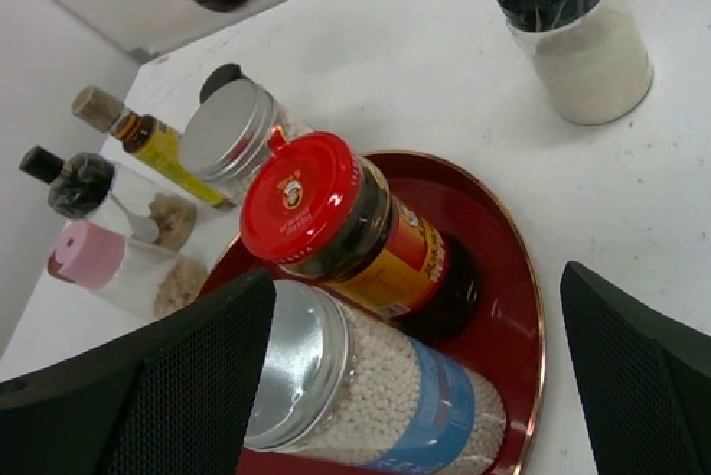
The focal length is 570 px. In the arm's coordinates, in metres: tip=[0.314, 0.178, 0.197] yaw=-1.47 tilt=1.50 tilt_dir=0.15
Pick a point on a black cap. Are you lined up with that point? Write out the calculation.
Black cap: pixel (39, 162)
Spot straight below the gripper: (617, 421)
Offset right in the picture ≈ -0.388 m
Offset up in the picture ≈ 0.223 m
Picture right, in the arm's axes = (cos(yaw), sin(yaw)) = (cos(-1.47), sin(-1.47)) = (0.101, -0.995)
Picture up, in the arm's axes = (-sin(yaw), cos(yaw)) = (0.995, 0.101)
Move = offset right * picture right + offset up * picture up = -0.388 * (0.101, -0.995) + 0.223 * (0.995, 0.101) = (0.183, 0.409) m
Target = tip + move = (0.314, 0.178) + (0.183, 0.409) = (0.497, 0.587) m
Distance to move = sqrt(0.183^2 + 0.409^2) = 0.448 m
Lined up (within 0.02 m)? 0.448 >= 0.02, so no
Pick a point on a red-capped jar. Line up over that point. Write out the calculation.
Red-capped jar: pixel (322, 217)
Spot straight below the gripper: (617, 421)
Offset right in the picture ≈ -0.071 m
Offset up in the picture ≈ 0.063 m
Picture right, in the arm's axes = (cos(yaw), sin(yaw)) = (cos(-1.47), sin(-1.47)) = (0.101, -0.995)
Picture up, in the arm's axes = (-sin(yaw), cos(yaw)) = (0.995, 0.101)
Move = offset right * picture right + offset up * picture up = -0.071 * (0.101, -0.995) + 0.063 * (0.995, 0.101) = (0.056, 0.077) m
Target = tip + move = (0.314, 0.178) + (0.056, 0.077) = (0.370, 0.255) m
Distance to move = sqrt(0.056^2 + 0.077^2) = 0.095 m
Lined up before moving (within 0.02 m)? 0.095 >= 0.02, so no
